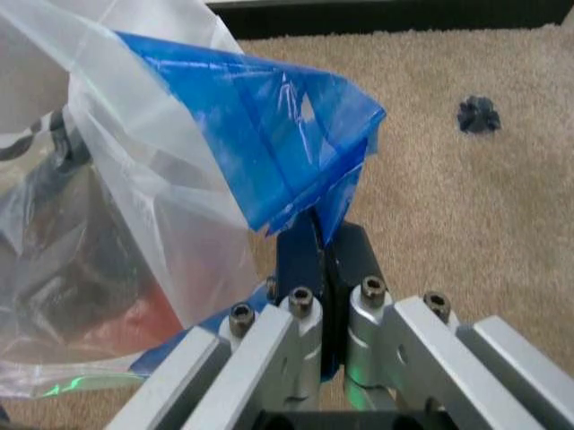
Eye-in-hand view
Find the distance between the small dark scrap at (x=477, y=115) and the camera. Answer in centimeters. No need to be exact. 42cm
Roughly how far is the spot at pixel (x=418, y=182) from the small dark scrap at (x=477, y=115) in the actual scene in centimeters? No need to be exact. 13cm
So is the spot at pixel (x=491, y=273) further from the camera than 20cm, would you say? yes
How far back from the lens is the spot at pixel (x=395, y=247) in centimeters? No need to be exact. 36cm
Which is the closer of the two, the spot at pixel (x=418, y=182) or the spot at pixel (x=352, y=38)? the spot at pixel (x=418, y=182)
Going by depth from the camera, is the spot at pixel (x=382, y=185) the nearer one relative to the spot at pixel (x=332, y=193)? no
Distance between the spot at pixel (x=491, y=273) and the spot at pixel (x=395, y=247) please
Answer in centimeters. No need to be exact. 11cm
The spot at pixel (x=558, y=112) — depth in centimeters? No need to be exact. 42cm
